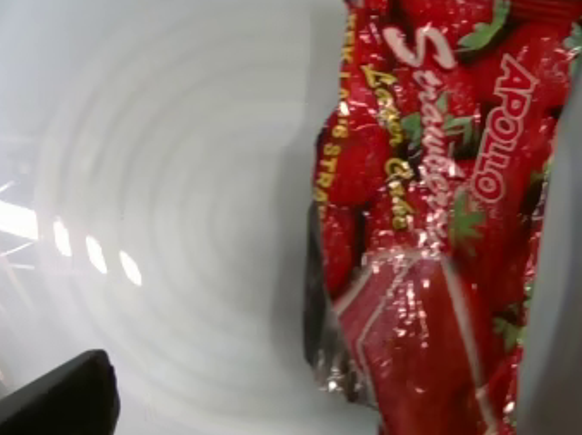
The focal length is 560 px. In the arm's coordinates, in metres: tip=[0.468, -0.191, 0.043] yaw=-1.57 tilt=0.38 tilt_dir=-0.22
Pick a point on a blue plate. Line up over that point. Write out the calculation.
Blue plate: pixel (126, 129)
Where the gripper would land: (351, 329)
Offset right in the picture ≈ -0.052 m
Offset up in the picture ≈ 0.043 m
Picture right, in the arm's axes = (cos(yaw), sin(yaw)) = (cos(-1.57), sin(-1.57)) = (0.001, -1.000)
Picture up, in the arm's axes = (-sin(yaw), cos(yaw)) = (1.000, 0.001)
Move = offset right × picture right + offset up × picture up = -0.052 × (0.001, -1.000) + 0.043 × (1.000, 0.001) = (0.043, 0.052) m
Goal = tip + move = (0.468, -0.191) + (0.043, 0.052) = (0.511, -0.139) m
Distance to move = √(0.043² + 0.052²) = 0.067 m
Already lined up (within 0.02 m)? 0.067 ≥ 0.02, so no
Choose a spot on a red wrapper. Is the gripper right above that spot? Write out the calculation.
Red wrapper: pixel (443, 234)
Where the gripper would land: (351, 329)
Offset right in the picture ≈ 0.020 m
Offset up in the picture ≈ 0.020 m
Picture right, in the arm's axes = (cos(yaw), sin(yaw)) = (cos(-1.57), sin(-1.57)) = (0.001, -1.000)
Picture up, in the arm's axes = (-sin(yaw), cos(yaw)) = (1.000, 0.001)
Move = offset right × picture right + offset up × picture up = 0.020 × (0.001, -1.000) + 0.020 × (1.000, 0.001) = (0.020, -0.020) m
Goal = tip + move = (0.468, -0.191) + (0.020, -0.020) = (0.488, -0.211) m
Distance to move = √(0.020² + (-0.020)²) = 0.028 m
Lined up (within 0.02 m)? 0.028 ≥ 0.02, so no
